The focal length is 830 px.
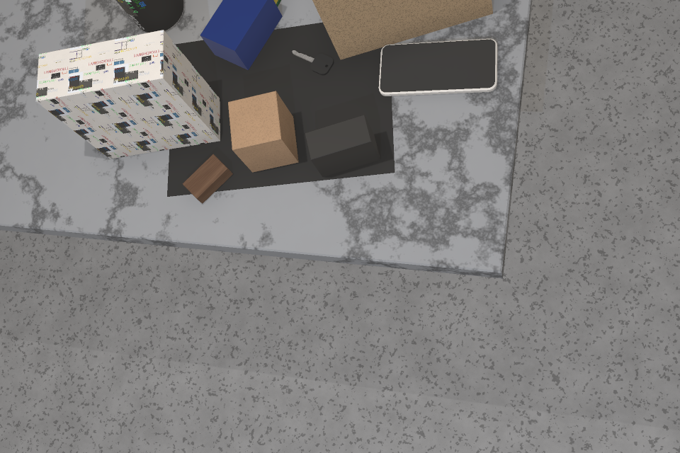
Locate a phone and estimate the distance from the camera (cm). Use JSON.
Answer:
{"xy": [438, 67], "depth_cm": 102.1}

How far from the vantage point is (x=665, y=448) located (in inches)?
58.34

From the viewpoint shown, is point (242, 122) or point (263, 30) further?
point (263, 30)

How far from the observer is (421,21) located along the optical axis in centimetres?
102.1

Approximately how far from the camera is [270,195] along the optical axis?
103.0 cm

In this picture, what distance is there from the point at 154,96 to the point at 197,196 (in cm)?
14.3

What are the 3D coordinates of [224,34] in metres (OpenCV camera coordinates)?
(-0.147, -0.245, 1.056)

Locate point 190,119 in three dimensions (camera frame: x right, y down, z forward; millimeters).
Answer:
(-181, -130, 1007)

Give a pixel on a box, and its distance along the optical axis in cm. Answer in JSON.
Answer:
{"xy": [263, 132], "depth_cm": 97.5}

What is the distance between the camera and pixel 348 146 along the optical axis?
3.154ft

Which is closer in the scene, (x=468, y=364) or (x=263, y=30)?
(x=263, y=30)

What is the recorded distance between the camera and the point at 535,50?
1777mm

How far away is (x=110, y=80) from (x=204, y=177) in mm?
174

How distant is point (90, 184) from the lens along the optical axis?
1097 millimetres

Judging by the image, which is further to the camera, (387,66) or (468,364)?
(468,364)

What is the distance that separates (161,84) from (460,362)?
918 millimetres

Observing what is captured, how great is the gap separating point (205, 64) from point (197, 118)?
0.448 ft

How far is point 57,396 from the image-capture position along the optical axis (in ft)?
5.872

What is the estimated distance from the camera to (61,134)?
1133mm
